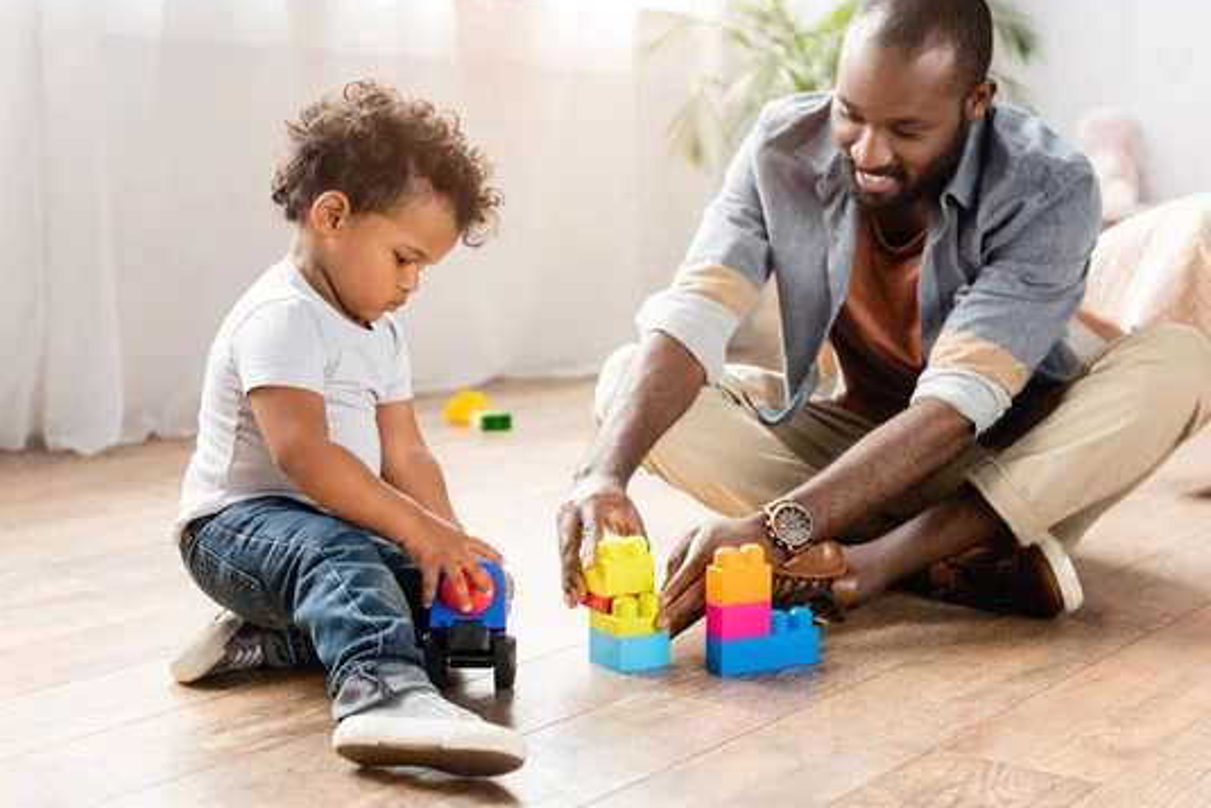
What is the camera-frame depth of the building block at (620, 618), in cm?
155.0
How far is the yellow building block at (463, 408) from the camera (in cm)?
336.7
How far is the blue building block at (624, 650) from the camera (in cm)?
156.2
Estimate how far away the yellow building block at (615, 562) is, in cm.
150.2
